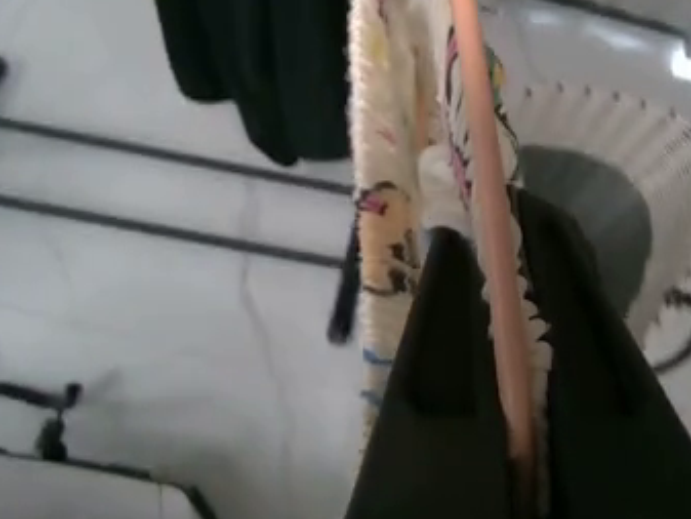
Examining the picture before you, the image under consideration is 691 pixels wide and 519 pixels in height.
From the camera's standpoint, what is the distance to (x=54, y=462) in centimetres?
86.7

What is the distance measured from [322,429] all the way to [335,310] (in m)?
0.20

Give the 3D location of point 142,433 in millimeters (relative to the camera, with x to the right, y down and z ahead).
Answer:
(-314, 274, 1115)

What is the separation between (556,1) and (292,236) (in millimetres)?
791

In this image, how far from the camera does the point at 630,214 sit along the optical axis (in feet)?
3.19

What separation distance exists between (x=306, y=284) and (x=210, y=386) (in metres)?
0.23

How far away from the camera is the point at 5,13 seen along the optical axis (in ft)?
4.45

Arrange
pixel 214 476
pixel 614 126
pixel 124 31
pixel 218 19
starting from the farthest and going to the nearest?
pixel 124 31 → pixel 214 476 → pixel 614 126 → pixel 218 19

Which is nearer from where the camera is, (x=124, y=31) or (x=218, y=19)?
(x=218, y=19)

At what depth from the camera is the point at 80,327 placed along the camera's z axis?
1166 millimetres

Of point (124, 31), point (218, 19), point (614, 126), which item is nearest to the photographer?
point (218, 19)

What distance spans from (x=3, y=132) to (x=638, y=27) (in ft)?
4.27

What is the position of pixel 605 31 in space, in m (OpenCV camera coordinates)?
(0.581, -0.510, 1.390)

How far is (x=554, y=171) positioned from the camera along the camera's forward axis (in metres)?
1.00

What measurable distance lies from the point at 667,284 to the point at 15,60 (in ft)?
4.01

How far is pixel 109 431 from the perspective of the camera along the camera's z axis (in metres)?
1.11

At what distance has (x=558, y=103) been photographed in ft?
2.76

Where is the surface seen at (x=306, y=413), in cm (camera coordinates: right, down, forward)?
(-5.9, 25.4, 113.3)

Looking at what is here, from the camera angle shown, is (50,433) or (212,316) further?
(212,316)

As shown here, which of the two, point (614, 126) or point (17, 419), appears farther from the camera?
point (17, 419)

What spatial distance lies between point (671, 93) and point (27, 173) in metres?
1.29

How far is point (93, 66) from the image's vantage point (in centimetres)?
132.6

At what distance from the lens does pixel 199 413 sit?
1.13 meters
